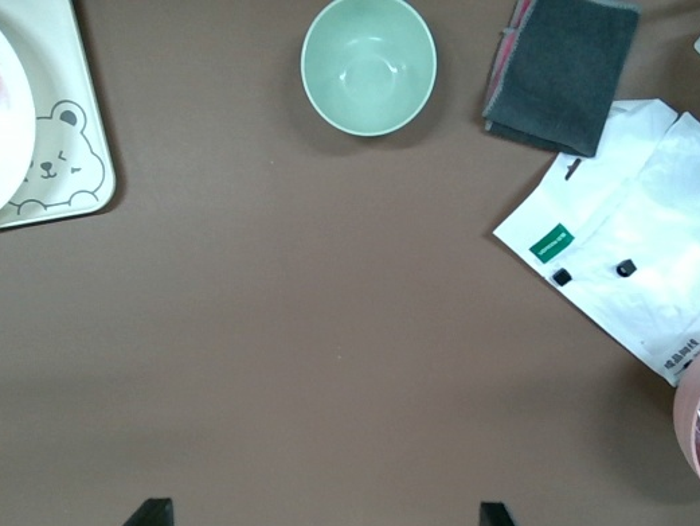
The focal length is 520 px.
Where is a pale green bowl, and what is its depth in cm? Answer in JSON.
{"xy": [370, 57], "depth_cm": 49.7}
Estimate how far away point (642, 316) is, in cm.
54.7
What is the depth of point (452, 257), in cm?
54.2
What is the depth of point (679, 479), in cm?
59.0
